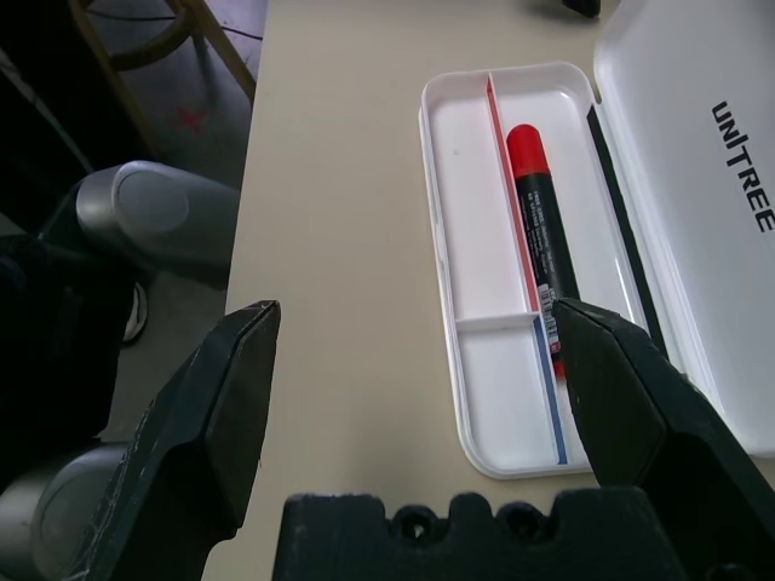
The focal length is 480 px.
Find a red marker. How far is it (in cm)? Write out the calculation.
Position in the image: (547, 245)
Opposite edges: (530, 253), (567, 245)
Span in pixels = √((567 - 530)² + (253 - 245)²) = 38 px
True span ≈ 1.6 cm
Distance from the camera = focal length · true span / span in pixels = 480 · 1.6 / 38 = 20.2 cm
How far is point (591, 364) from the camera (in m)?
0.101
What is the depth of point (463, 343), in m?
0.207
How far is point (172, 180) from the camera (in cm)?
40.7
